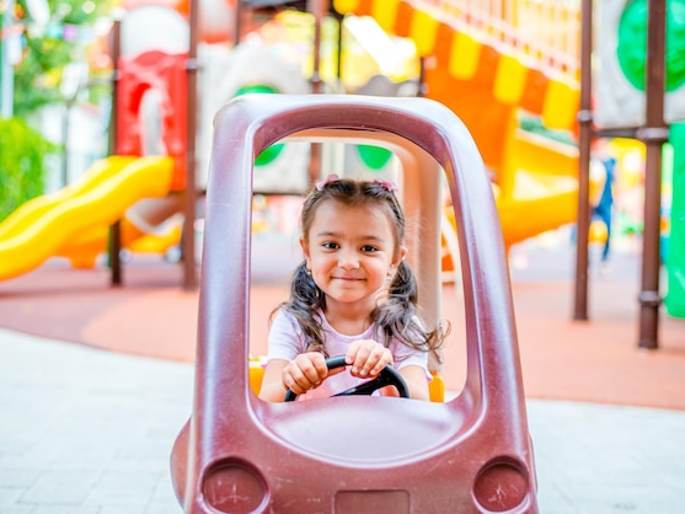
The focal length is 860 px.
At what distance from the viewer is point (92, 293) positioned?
7.99m

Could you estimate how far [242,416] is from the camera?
1601 millimetres

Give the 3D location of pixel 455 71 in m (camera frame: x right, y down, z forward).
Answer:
(1.18, -1.93, 8.91)

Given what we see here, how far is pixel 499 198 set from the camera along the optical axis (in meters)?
9.64

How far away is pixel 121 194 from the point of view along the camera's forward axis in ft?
26.6

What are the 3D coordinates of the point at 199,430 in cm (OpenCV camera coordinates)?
(-27, 33, 160)

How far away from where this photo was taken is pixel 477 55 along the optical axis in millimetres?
8792

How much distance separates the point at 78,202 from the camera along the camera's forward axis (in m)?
7.98

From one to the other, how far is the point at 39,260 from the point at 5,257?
13.7 inches

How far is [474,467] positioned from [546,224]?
322 inches

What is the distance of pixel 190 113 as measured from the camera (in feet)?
25.5

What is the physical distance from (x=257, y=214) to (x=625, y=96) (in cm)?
1943

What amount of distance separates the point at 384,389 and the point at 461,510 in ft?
1.77

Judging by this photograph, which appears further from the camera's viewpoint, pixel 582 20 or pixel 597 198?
pixel 597 198

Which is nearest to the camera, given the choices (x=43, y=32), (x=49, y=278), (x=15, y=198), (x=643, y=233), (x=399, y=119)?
(x=399, y=119)

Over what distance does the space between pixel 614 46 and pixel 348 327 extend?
4388mm

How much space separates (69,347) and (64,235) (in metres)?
3.08

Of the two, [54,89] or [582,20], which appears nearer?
[582,20]

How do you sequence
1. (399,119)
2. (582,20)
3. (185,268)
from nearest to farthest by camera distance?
(399,119) < (582,20) < (185,268)

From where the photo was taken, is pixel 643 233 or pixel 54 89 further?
pixel 54 89

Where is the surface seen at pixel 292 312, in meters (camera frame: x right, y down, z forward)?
(-0.12, 0.14, 2.10)

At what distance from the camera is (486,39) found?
8.80m

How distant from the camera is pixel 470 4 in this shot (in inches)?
358
